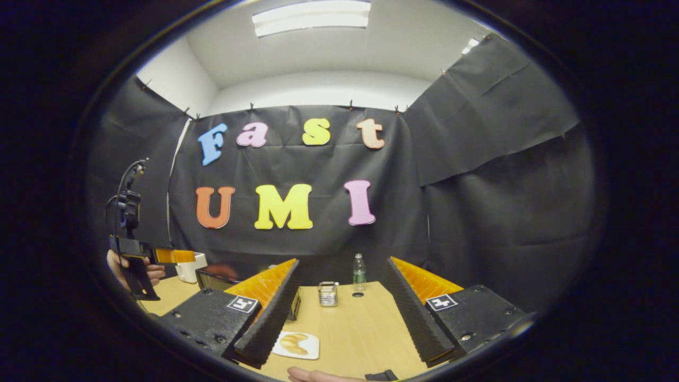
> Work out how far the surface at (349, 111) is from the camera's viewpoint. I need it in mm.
about 1309 mm
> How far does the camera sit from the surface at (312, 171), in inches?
about 43.9 in
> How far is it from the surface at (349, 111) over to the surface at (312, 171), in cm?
about 70.7 cm
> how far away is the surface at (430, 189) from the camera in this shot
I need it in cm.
about 95.4 cm
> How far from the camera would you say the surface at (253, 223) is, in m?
about 0.951 m
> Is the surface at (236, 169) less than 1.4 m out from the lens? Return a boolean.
true
